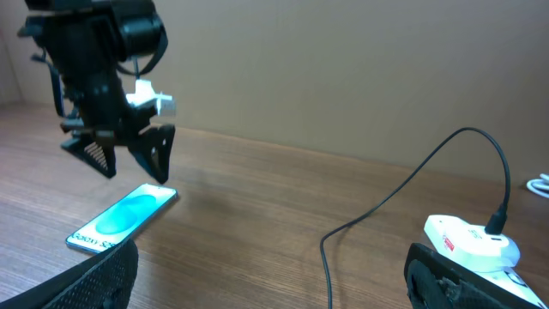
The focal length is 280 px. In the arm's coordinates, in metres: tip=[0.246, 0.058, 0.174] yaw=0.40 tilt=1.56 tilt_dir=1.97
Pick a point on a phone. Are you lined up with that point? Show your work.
Phone: at (115, 226)
Where the gripper would land, going straight down: below the picture
Offset right in the picture ≈ -0.194 m
Offset up in the picture ≈ 0.213 m
Picture right, in the arm's axes = (cos(yaw), sin(yaw)) = (cos(0.40), sin(0.40)) = (0.921, 0.389)
Picture up, in the arm's axes = (-sin(yaw), cos(yaw)) = (-0.389, 0.921)
Move = offset right · picture right + offset up · picture up = -0.194 · (0.921, 0.389) + 0.213 · (-0.389, 0.921) = (-0.262, 0.121) m
New position = tip + move = (0.246, 0.058) + (-0.262, 0.121) = (-0.016, 0.179) m
Length of the move = √((-0.262)² + 0.121²) = 0.289 m
Lined up (within 0.02 m)? 0.289 ≥ 0.02, so no
